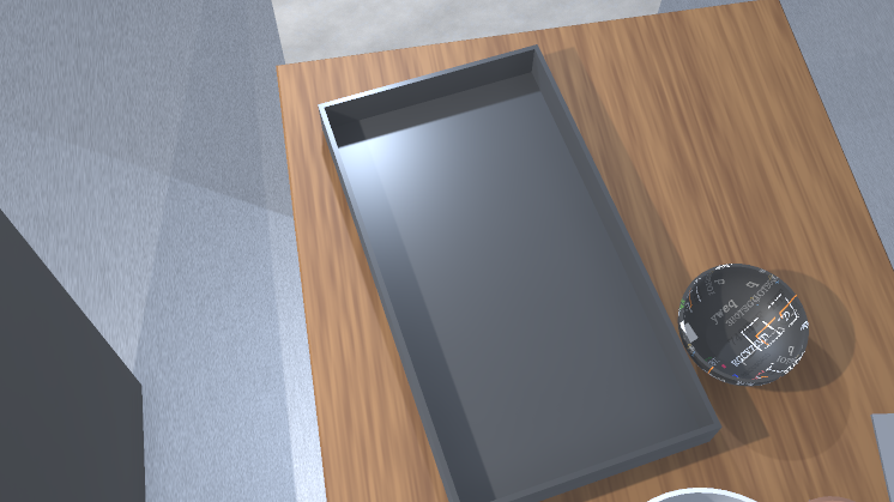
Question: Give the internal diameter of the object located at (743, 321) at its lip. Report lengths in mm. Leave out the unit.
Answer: 97

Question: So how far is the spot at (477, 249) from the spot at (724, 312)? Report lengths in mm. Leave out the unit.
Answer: 216

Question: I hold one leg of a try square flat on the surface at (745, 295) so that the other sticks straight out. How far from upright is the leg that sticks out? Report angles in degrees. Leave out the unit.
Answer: 41

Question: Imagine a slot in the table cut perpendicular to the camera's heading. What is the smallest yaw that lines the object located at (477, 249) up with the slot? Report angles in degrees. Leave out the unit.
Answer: 71

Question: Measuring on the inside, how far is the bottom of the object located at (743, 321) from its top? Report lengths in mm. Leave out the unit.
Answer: 37

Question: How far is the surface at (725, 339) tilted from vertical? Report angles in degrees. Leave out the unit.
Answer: 90

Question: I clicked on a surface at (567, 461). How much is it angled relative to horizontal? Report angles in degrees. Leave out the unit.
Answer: 0

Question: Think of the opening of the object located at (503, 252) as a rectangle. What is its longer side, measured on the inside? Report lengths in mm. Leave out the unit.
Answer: 376

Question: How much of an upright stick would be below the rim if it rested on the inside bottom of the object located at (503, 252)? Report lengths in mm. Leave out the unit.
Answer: 36

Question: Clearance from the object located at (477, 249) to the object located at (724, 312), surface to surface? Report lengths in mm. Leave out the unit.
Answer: 4

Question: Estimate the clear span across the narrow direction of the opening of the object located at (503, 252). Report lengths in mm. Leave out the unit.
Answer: 203

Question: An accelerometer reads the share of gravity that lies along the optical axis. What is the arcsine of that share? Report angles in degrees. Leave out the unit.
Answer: 64

